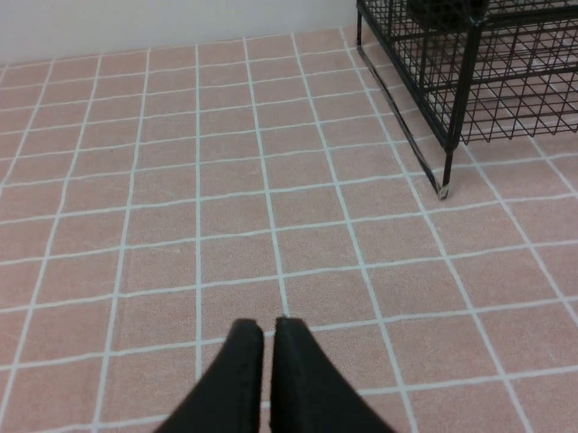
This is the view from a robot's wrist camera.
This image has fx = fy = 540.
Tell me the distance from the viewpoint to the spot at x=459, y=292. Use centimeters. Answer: Approx. 31.8 centimeters.
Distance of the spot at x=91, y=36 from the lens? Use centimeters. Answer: Approx. 56.1 centimeters.
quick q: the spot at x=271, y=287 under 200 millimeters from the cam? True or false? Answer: False.
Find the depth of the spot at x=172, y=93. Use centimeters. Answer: Approx. 50.3 centimeters.
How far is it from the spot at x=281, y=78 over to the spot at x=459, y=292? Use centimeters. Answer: Approx. 28.3 centimeters.
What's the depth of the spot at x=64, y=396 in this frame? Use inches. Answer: Approx. 10.7 inches.
